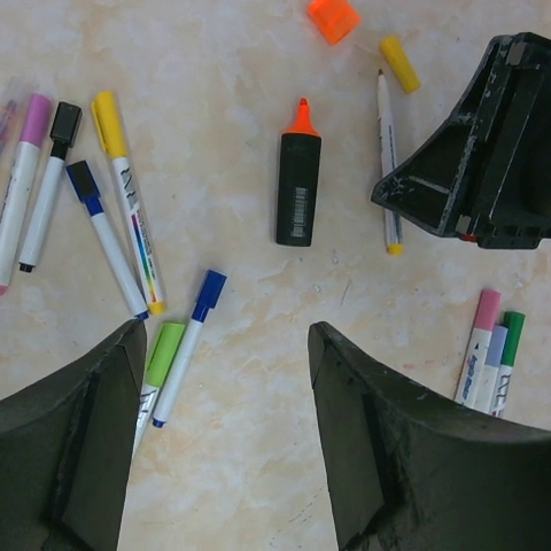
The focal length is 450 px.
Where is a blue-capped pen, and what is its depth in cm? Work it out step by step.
Position in the image: (80, 177)
Edges: (74, 163), (143, 318)
Size in pixels = √((143 - 74)² + (318 - 163)²) = 170 px
True size ≈ 10.3 cm
Distance = focal length · true size / size in pixels = 450 · 10.3 / 170 = 27.3 cm
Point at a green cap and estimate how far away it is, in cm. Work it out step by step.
Position in the image: (170, 333)
Edges: (152, 385), (174, 322)
Size in pixels = √((174 - 152)² + (385 - 322)²) = 67 px
True size ≈ 4.1 cm
Distance = focal length · true size / size in pixels = 450 · 4.1 / 67 = 27.5 cm
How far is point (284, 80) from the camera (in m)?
0.31
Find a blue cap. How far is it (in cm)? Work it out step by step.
Position in the image: (214, 281)
Edges: (199, 320), (218, 272)
Size in pixels = √((218 - 199)² + (320 - 272)²) = 52 px
True size ≈ 3.3 cm
Distance = focal length · true size / size in pixels = 450 · 3.3 / 52 = 28.6 cm
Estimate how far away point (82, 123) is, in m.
0.28
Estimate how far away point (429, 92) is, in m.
0.33
